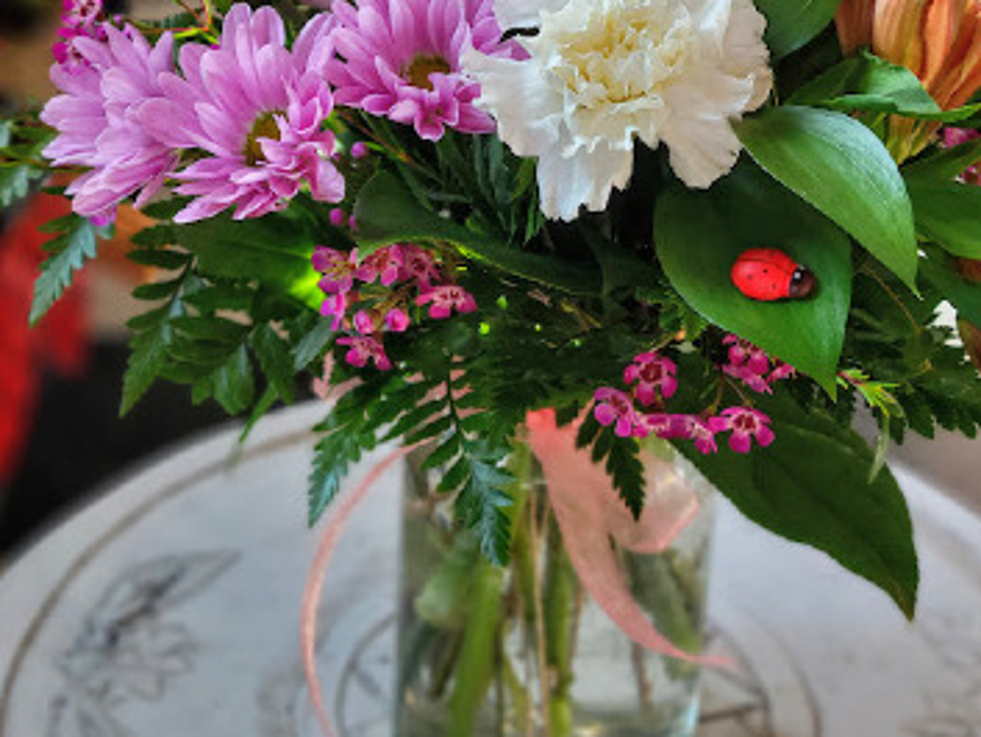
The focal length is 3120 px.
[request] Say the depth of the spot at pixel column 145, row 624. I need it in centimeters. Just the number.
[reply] 96.2
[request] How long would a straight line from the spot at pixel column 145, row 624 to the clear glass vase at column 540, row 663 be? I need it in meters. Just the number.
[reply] 0.166
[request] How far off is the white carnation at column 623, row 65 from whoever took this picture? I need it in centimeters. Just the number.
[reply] 68.7
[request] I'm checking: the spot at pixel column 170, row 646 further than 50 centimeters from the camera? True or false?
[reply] true
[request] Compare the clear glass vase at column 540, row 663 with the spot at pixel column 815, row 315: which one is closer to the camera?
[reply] spot at pixel column 815, row 315
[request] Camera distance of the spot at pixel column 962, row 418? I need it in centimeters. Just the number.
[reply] 75.4
